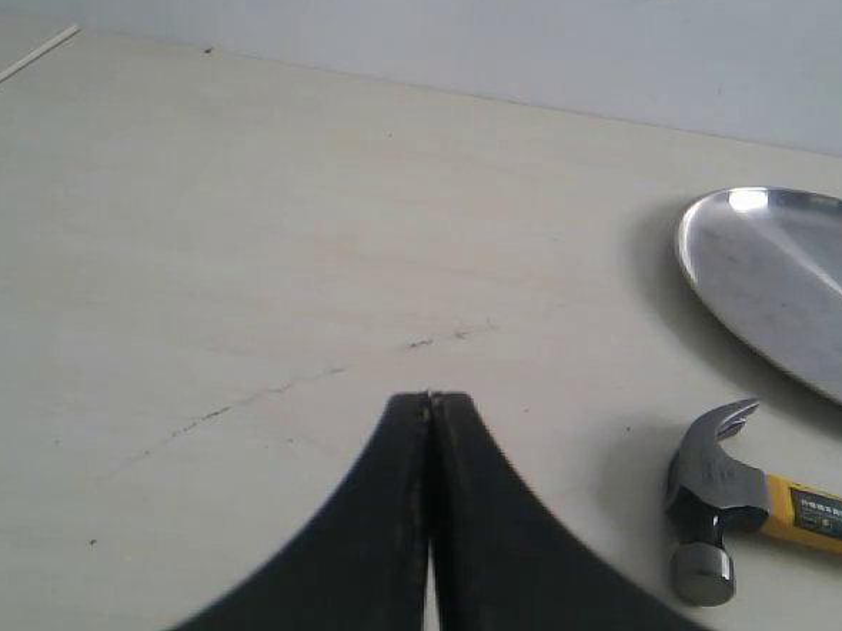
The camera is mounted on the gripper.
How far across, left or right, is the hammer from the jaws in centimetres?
right: 12.0 centimetres
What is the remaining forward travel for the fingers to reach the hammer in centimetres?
14.2 centimetres
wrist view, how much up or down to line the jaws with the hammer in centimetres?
down: 12.4 centimetres
